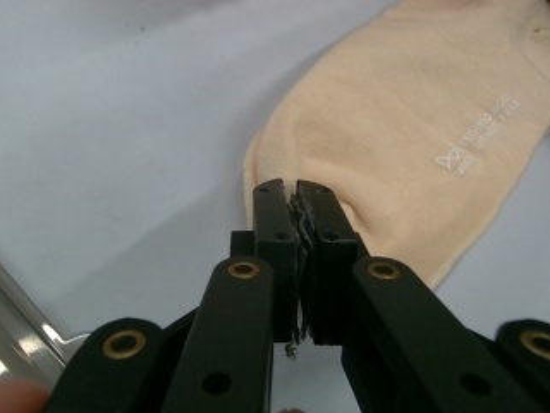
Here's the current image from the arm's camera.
Guess how far pixel x=112, y=317 is from the lens. [cm]
Around 10.1cm
How far away from the viewer does pixel x=35, y=174 sit (cm)?
Around 11.3cm
So how far away from us is pixel x=360, y=307 in this picture (cm)?
Around 6.9cm
Is pixel x=329, y=379 more distant from the camera than 20cm? (yes/no)
No
Compute the depth of pixel x=408, y=238 in camera coordinates. [cm]
Around 12.1cm
